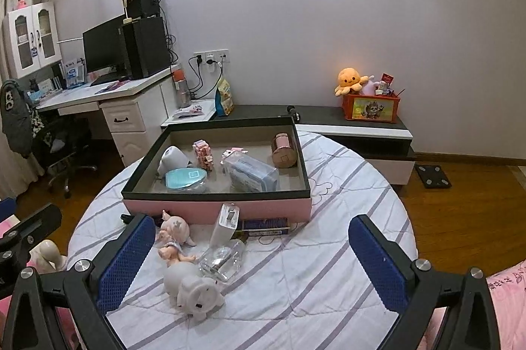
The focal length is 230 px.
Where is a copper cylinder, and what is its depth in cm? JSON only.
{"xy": [284, 156], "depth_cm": 40.6}
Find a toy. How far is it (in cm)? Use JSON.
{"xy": [349, 80], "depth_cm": 117.2}
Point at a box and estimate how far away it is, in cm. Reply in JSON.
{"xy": [360, 108], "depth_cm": 119.8}
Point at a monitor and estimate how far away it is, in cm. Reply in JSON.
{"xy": [103, 52], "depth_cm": 137.3}
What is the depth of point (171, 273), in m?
0.22
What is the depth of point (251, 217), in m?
0.31
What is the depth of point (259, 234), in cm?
30.2
